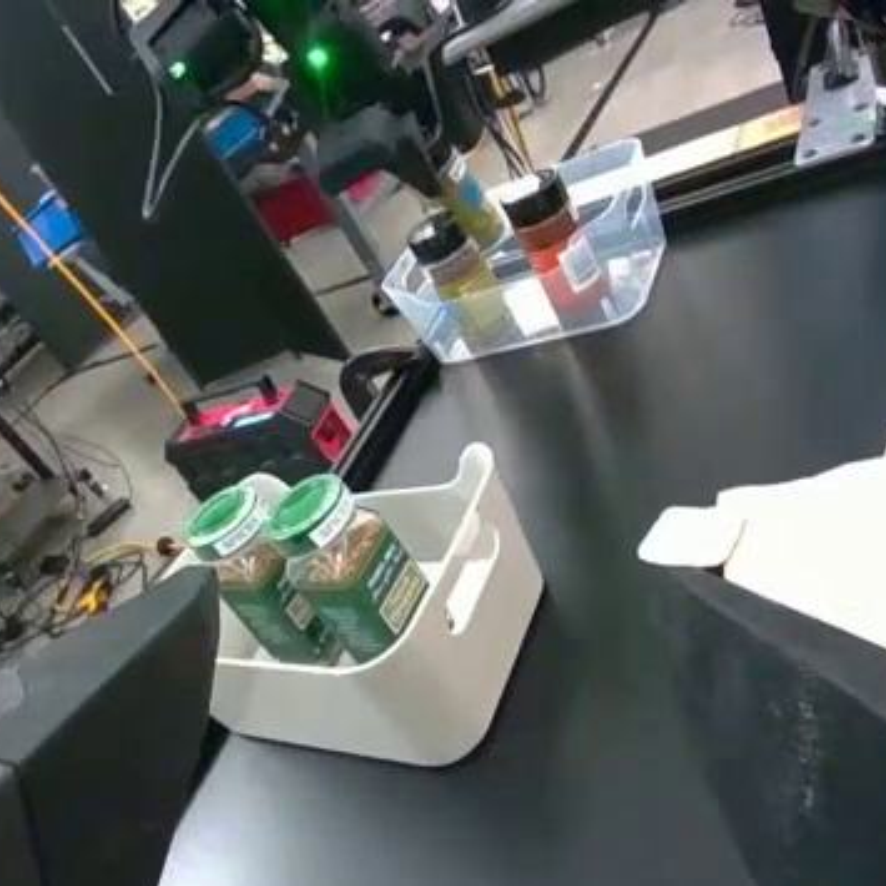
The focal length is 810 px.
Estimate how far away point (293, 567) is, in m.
0.382
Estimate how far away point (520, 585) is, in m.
0.392
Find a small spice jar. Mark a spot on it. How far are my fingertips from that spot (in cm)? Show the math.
Where the fingertips would meet: pixel (441, 598), depth ≈ 11.0 cm
Small spice jar: pixel (540, 210), depth ≈ 55.7 cm
Forward = object depth - fingertip depth = 55.7 - 11.0 = 44.7 cm
Right of the fingertips ≈ 11.0 cm
Down from the fingertips ≈ -18.9 cm
Straight-line distance = √(forward² + right² + down²) = √(44.7² + 11.0² + (-18.9)²) = 49.8 cm
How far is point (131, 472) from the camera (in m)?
3.436
